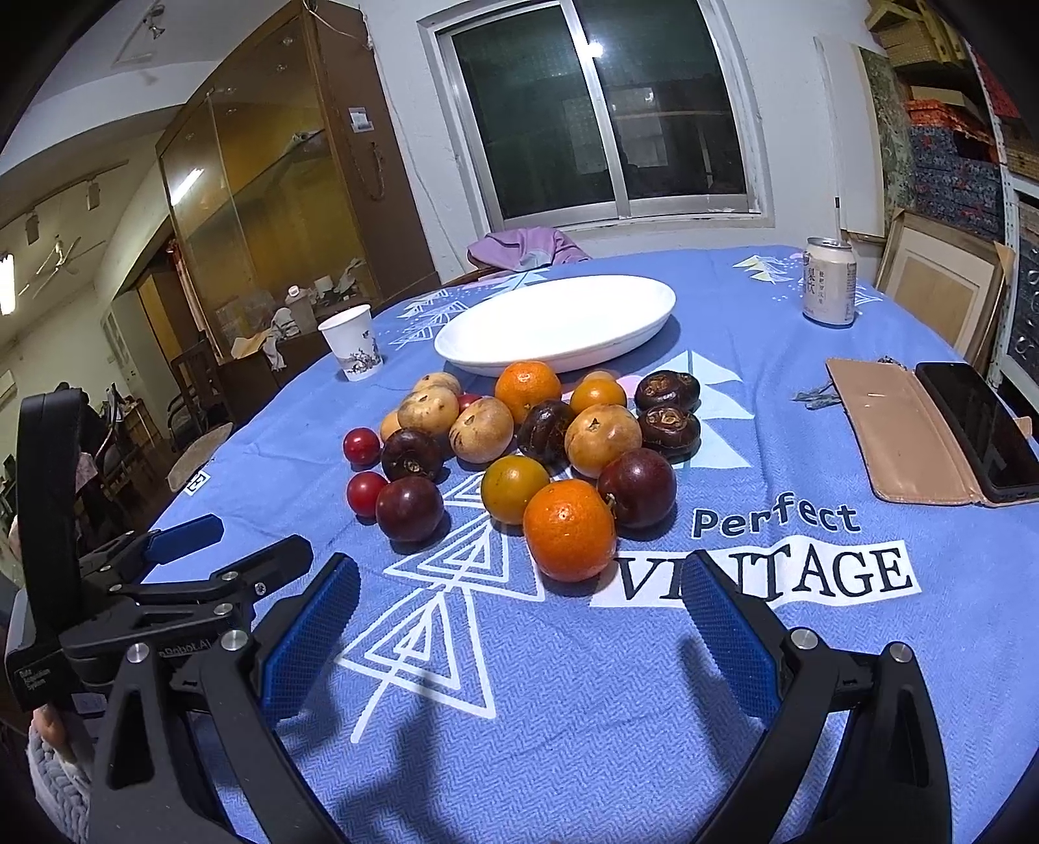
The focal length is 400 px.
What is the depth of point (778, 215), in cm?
106.6
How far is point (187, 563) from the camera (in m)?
0.247
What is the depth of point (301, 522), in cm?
26.4
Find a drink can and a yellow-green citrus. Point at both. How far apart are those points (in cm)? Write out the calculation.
Drink can: pixel (828, 280), depth: about 29.3 cm
Yellow-green citrus: pixel (513, 487), depth: about 20.4 cm
Gap in the image plane: about 36.9 cm
Depth gap = 29.3 - 20.4 = 8.9 cm
Total distance = sqrt(gap in the image plane^2 + depth gap^2) = sqrt(36.9^2 + 8.9^2) = 38.0 cm
